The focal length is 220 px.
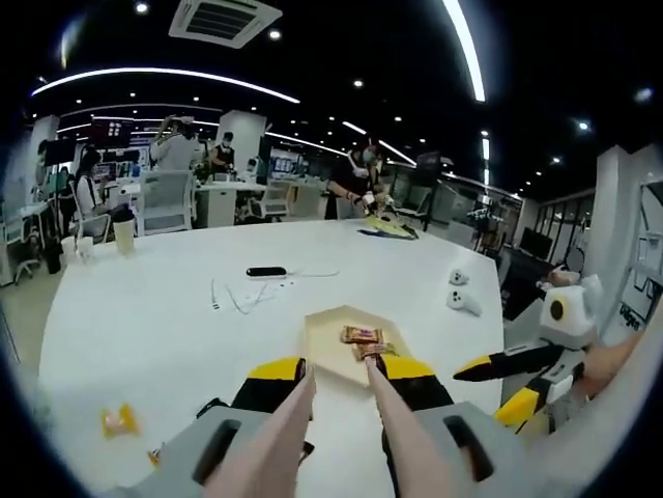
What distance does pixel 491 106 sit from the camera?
2.205 m

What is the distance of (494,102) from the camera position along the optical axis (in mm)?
2058

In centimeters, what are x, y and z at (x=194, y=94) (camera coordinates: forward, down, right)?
(310.4, -356.5, -317.8)

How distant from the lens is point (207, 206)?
7.687ft

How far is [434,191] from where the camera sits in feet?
6.480

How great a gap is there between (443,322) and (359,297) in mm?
252

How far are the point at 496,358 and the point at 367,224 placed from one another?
151.8cm

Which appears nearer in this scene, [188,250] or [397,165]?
[188,250]

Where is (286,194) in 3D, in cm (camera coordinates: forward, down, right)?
(312.1, -90.0, -74.9)

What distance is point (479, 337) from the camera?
1.575 ft

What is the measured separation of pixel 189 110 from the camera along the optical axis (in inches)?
140.27

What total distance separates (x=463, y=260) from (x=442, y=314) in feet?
2.711

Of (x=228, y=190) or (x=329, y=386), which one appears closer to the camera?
(x=329, y=386)

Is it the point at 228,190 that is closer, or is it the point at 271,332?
the point at 271,332

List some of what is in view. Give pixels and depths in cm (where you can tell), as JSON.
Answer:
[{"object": "white table", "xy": [144, 332]}, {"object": "hexagonal tray", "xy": [330, 333], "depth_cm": 42.6}]

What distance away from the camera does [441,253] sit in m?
1.280

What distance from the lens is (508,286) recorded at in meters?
2.218

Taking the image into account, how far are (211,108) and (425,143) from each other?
5.408m
